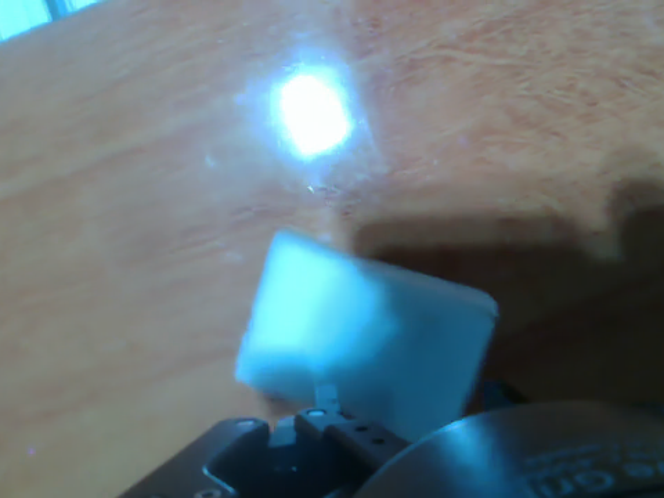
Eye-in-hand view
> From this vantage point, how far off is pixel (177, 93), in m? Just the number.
0.28
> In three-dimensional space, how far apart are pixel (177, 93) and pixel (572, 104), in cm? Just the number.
17
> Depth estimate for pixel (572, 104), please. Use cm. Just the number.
28
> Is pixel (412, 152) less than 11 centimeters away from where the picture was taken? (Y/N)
N.
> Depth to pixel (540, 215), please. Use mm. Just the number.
281
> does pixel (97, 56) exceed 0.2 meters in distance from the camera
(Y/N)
Y.
